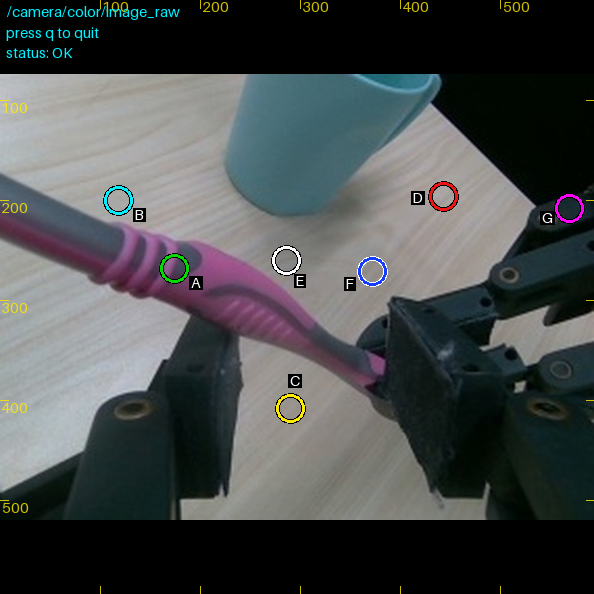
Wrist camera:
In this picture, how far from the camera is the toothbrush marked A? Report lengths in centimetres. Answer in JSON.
{"estimate_cm": 6.2}
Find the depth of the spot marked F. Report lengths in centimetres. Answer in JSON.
{"estimate_cm": 29.2}
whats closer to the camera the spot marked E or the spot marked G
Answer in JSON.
{"estimate": "spot marked G"}
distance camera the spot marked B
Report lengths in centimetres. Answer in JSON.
{"estimate_cm": 23.2}
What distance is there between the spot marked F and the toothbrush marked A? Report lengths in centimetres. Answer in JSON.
{"estimate_cm": 23.9}
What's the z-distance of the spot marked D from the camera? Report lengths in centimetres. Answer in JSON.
{"estimate_cm": 37.5}
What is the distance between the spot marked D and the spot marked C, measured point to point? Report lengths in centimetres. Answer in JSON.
{"estimate_cm": 24.0}
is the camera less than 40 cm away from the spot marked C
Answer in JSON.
{"estimate": true}
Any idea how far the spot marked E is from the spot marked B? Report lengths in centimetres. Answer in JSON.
{"estimate_cm": 9.8}
